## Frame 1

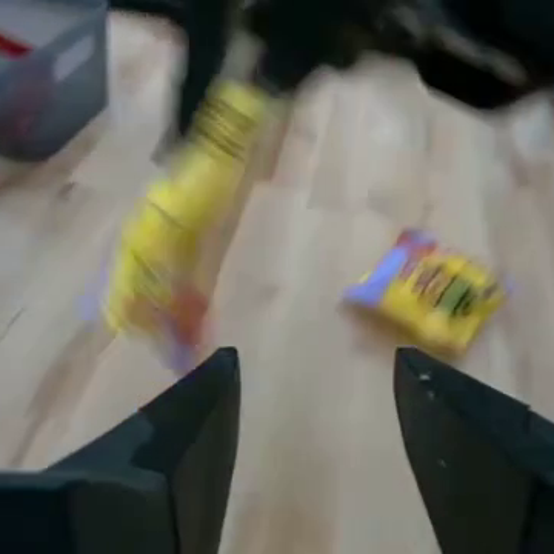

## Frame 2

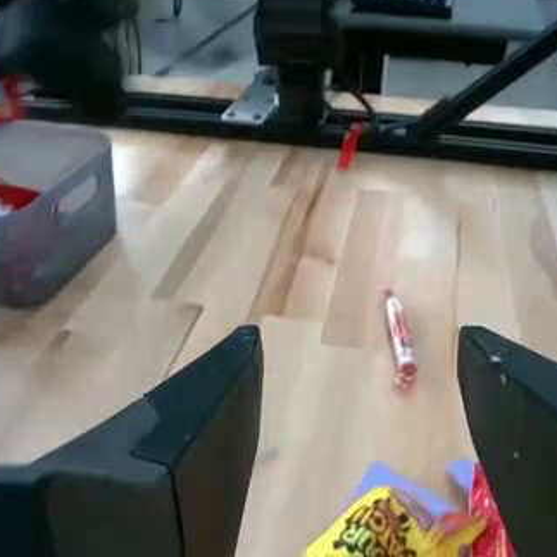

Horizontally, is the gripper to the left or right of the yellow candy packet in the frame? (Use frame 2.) Left
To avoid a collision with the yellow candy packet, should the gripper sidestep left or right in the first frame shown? Left
